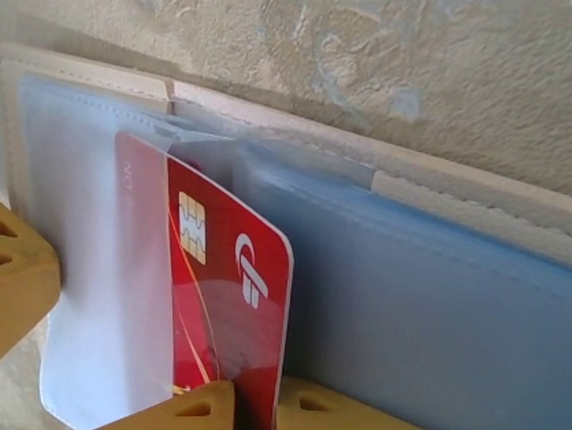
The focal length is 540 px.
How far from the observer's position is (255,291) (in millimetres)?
77

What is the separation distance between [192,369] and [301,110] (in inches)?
2.03

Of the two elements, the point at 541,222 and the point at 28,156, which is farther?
the point at 28,156

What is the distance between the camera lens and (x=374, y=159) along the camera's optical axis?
75 millimetres

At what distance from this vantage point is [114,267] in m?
0.12

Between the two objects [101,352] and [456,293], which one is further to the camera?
[101,352]

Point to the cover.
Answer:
(531, 221)

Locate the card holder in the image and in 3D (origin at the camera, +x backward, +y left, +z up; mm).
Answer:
[476, 351], at (-69, -24, -17)

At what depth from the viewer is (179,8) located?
9.1 cm

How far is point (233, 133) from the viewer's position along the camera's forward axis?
91mm

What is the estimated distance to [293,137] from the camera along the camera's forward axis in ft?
0.27

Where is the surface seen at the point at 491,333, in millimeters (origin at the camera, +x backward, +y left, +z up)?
(-67, -25, -14)

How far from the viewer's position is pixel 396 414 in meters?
0.08

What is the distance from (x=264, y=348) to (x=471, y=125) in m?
0.04

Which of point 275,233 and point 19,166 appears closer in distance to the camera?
point 275,233

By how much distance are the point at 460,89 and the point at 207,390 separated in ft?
0.19

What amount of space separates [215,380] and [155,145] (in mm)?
43

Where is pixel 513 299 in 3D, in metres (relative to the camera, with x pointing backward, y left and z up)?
(-0.065, -0.027, -0.010)

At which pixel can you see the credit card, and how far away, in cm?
(230, 282), 8.2 cm

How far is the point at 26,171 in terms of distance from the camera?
0.13 metres
